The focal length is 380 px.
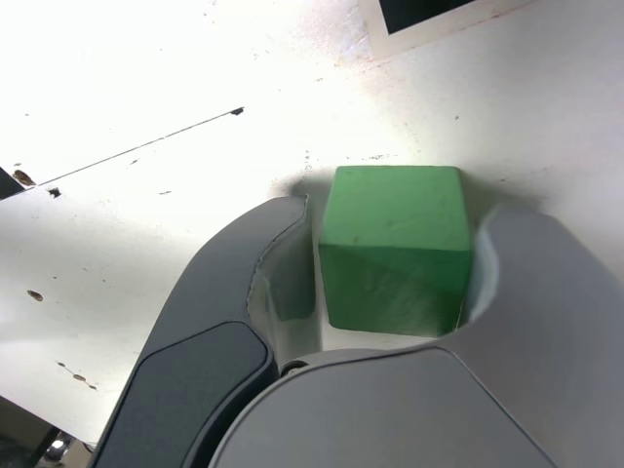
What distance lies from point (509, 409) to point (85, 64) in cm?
14.8

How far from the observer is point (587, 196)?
12.2 cm

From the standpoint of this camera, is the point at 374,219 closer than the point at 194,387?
No

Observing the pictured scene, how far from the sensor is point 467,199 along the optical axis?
0.429ft

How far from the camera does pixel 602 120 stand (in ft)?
0.347

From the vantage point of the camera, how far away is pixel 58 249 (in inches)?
7.76

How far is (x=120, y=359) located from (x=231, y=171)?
0.677ft

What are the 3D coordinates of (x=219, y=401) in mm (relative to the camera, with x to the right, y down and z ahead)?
(-15, 27, 62)

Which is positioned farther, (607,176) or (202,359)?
(607,176)

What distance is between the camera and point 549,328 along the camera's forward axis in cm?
6.3

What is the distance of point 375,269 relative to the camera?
0.102 metres

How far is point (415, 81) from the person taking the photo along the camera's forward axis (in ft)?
0.355

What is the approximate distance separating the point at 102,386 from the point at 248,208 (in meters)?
0.266

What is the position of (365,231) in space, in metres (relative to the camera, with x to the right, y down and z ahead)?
(0.015, -0.001, 0.102)

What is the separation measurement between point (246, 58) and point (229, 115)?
0.020 meters

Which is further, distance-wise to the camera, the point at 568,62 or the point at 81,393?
the point at 81,393

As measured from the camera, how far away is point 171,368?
68 millimetres

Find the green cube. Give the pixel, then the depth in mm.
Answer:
[395, 245], 97 mm
